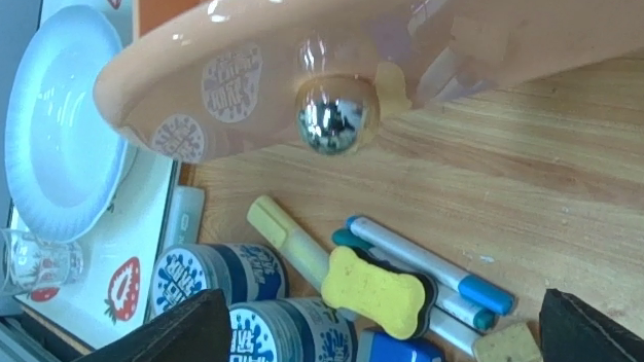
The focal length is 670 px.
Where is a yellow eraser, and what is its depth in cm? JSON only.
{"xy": [390, 296], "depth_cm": 38.2}
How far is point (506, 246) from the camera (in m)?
0.374
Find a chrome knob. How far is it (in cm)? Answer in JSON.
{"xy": [335, 98], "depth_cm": 16.8}
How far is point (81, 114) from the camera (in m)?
0.616
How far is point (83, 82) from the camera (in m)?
0.611
